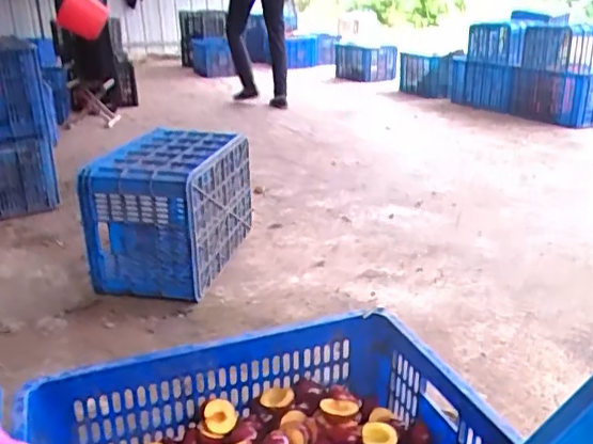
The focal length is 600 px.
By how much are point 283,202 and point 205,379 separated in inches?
58.63

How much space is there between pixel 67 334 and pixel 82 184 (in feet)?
1.274

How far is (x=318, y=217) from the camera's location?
7.374 ft

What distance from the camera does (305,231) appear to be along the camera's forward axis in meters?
2.069

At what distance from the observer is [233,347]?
2.801 ft

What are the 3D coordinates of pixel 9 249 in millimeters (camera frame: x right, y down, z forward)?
(-932, 88, 1935)

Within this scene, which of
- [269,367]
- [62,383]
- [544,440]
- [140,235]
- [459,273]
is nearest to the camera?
[544,440]

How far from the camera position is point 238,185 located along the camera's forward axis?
6.024 feet

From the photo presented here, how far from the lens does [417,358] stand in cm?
85.8

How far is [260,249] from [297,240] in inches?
5.37

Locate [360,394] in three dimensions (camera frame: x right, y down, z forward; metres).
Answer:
(0.103, 0.278, 0.962)

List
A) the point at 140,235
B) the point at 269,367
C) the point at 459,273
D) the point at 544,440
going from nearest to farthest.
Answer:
the point at 544,440 < the point at 269,367 < the point at 140,235 < the point at 459,273

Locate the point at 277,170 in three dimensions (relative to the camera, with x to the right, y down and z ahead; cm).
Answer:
(-9.2, -24.7, 284.6)

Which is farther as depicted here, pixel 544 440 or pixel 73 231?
pixel 73 231

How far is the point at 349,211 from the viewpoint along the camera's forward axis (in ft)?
7.157

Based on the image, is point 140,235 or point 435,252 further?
point 435,252

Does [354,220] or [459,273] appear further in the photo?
[354,220]

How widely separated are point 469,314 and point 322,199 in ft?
3.215

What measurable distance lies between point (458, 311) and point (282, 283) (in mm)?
483

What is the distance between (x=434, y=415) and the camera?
2.739ft

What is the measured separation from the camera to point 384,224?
2.011 metres

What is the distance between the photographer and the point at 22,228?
2088mm

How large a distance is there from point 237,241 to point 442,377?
1169 mm
